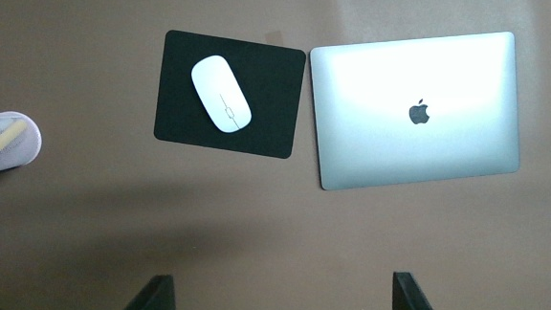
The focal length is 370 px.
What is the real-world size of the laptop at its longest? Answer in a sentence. The longest visible dimension of the laptop is 302 mm.
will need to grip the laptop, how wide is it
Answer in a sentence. In reality, the laptop is 208 mm wide.
